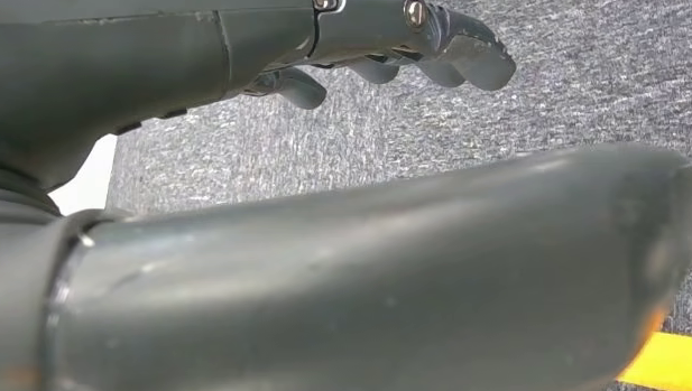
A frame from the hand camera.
1. From the camera, how far is pixel 499,104 in centimetres? Just the number.
54.5
2. Estimate the camera's range to pixel 666,354. (in centimetres) Just the number.
38.9
3. Give the depth of pixel 190,139 relative to the camera. (in centimetres) Just the number.
93.3
4. How far away from the viewer does pixel 608,59 sit in centimetres? Just the number.
47.9
5. Work out how far pixel 148,151 is from the camera's viewpoint. (in centimetres) Just the number.
102.0
